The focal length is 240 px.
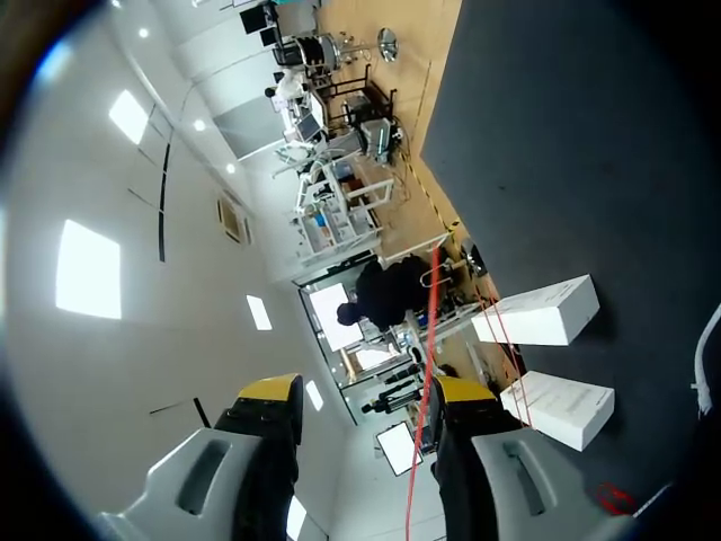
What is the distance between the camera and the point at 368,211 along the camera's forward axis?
15.936 ft

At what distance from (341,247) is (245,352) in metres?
2.97

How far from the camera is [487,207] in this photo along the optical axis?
18.11 inches

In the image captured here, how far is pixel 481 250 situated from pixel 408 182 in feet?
7.39

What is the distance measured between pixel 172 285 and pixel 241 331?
1318 millimetres

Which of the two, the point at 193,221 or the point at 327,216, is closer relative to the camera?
the point at 193,221

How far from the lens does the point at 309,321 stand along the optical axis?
6322 mm

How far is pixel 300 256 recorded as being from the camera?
4.62 metres

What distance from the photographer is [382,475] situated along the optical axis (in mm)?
2877

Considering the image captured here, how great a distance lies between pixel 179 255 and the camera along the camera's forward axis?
1.96 m

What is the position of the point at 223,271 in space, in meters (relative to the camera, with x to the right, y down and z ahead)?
(-2.006, -0.067, 2.907)

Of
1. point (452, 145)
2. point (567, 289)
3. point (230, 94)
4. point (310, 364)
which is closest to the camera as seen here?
point (567, 289)

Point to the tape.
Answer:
[434, 291]

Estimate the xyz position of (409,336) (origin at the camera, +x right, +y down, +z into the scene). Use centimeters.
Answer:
(37.5, 52.9, 201.0)

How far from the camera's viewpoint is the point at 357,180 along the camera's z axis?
189.41 inches

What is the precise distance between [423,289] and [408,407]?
14.329ft

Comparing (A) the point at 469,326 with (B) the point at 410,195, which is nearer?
(A) the point at 469,326

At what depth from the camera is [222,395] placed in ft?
5.95
